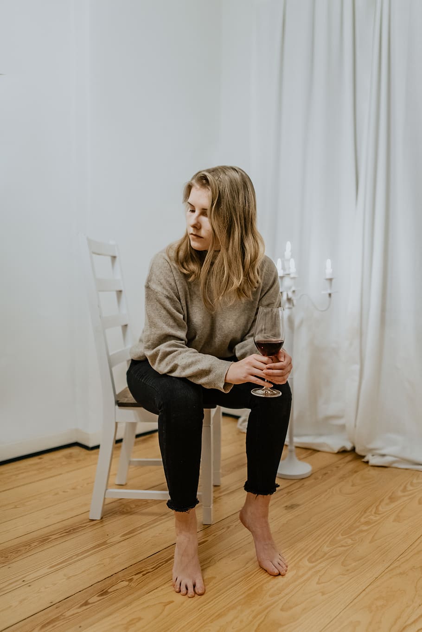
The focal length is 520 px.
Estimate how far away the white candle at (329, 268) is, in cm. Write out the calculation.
Edge pixels: (328, 258), (329, 279)
Physical span ≈ 8.1 cm
Span in the image = √((329 - 328)² + (279 - 258)²) = 21 px
Distance = focal length · physical span / span in the image = 520 · 8.1 / 21 = 200.6 cm
